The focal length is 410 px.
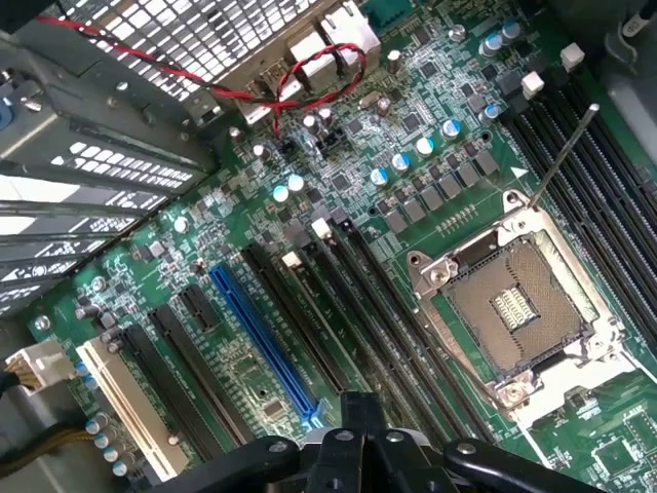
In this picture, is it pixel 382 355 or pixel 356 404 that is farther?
pixel 382 355

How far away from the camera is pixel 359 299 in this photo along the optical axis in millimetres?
209

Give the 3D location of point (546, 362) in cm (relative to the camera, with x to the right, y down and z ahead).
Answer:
(11.0, 5.6, 20.2)

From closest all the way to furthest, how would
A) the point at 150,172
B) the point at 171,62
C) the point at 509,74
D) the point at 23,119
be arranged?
the point at 23,119 < the point at 171,62 < the point at 150,172 < the point at 509,74

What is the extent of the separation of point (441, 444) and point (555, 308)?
0.296 feet

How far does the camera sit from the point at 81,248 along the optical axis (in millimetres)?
203

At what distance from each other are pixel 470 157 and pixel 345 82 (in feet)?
0.241

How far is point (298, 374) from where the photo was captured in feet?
0.706

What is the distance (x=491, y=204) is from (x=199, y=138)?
0.493 feet

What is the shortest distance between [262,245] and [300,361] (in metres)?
0.065

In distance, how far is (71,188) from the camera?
145mm

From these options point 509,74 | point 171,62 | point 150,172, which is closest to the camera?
point 171,62

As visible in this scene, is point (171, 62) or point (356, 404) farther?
point (171, 62)

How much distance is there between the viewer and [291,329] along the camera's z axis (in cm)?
20.5

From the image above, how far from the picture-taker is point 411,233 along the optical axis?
0.206 meters

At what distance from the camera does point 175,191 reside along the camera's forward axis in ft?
0.681

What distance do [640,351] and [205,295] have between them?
8.81 inches

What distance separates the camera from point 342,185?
207 mm

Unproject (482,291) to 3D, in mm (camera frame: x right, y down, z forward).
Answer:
(78, 20, 203)

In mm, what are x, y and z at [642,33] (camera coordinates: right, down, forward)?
(127, -88, 161)

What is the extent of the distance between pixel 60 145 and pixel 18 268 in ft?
0.317

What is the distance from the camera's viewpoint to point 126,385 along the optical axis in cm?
21.6

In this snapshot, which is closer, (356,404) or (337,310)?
(356,404)
